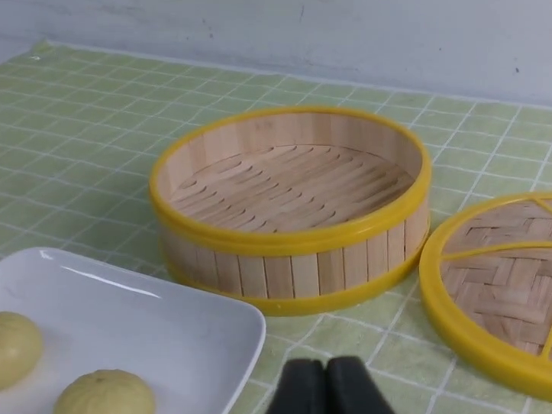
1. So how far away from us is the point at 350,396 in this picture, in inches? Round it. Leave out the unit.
4
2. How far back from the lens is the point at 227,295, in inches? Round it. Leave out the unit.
20
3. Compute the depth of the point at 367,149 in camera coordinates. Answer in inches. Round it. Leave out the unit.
25
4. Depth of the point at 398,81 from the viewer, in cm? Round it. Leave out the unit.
88
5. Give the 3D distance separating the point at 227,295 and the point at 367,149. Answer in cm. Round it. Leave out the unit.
22
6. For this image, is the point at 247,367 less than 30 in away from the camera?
Yes
